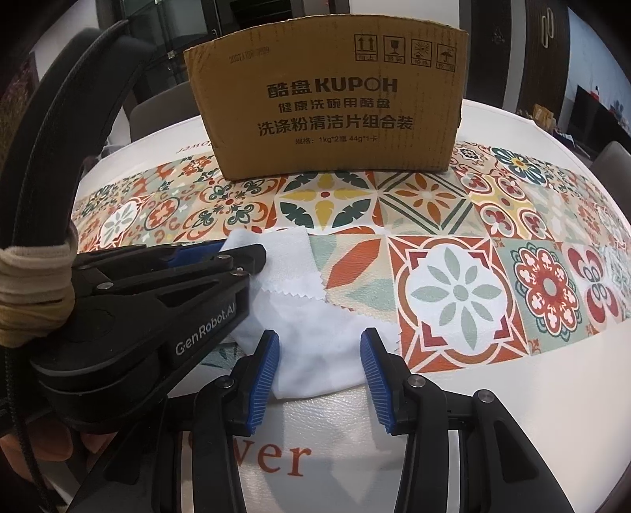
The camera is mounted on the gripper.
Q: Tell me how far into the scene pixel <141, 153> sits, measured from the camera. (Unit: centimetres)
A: 40.6 cm
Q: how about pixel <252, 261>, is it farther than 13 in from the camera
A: No
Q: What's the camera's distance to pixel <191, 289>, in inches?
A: 3.2 in
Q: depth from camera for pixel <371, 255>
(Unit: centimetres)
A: 16.0 cm
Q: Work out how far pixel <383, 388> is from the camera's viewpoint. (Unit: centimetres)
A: 7.9 cm
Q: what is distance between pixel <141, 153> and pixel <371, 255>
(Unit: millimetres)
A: 578 mm
